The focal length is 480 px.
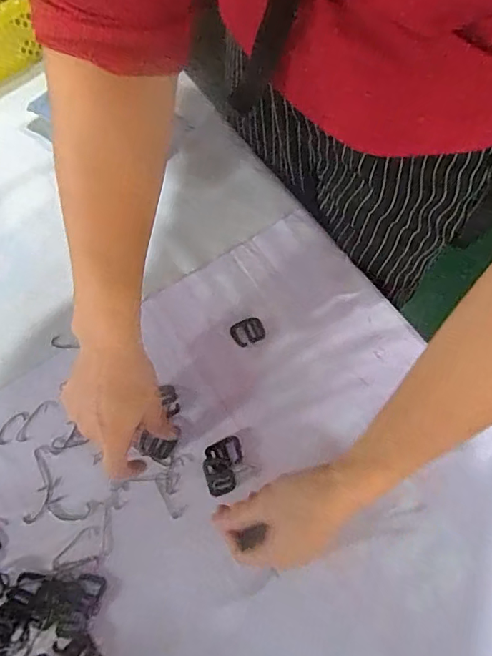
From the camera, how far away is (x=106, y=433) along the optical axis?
368 mm

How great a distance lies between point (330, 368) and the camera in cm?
47.5

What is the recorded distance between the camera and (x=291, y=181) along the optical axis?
0.556m

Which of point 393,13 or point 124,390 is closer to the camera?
point 393,13

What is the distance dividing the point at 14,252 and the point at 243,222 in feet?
0.828

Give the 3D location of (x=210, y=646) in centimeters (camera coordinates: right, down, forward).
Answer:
(-2.9, 26.0, 38.6)

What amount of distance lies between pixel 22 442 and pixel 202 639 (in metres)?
0.235

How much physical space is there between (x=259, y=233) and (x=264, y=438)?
0.227m

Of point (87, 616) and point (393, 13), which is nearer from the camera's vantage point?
point (393, 13)

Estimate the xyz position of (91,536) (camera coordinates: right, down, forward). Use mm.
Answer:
(-135, 182, 413)

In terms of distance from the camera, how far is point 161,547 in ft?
1.362

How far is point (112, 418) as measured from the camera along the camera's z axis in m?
0.368

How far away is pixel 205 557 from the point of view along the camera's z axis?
413 millimetres

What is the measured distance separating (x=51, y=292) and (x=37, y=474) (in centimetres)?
18.2

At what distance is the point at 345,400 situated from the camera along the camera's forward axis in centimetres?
46.2

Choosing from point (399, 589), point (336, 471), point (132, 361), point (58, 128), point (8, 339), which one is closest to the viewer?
point (58, 128)

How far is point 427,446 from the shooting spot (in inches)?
11.43

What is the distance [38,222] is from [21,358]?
0.157 metres

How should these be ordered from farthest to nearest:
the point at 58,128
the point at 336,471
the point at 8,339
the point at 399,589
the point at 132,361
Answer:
the point at 8,339 → the point at 399,589 → the point at 132,361 → the point at 336,471 → the point at 58,128

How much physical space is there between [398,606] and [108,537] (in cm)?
25.4

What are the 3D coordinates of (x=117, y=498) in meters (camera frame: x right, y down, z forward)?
(-0.115, 0.153, 0.427)

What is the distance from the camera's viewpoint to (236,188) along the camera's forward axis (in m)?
0.550
